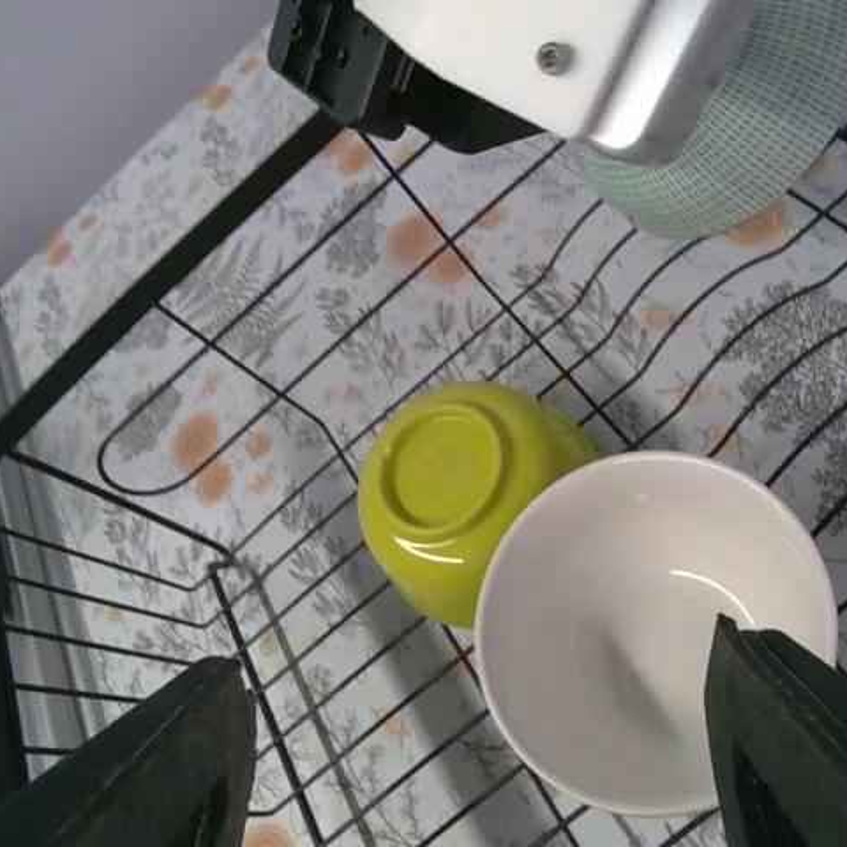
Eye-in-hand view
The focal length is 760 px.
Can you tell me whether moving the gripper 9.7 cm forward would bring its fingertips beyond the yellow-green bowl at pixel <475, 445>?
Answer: no
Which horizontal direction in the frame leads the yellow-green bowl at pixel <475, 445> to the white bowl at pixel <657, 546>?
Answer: right
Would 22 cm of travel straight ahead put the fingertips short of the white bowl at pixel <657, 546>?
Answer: no
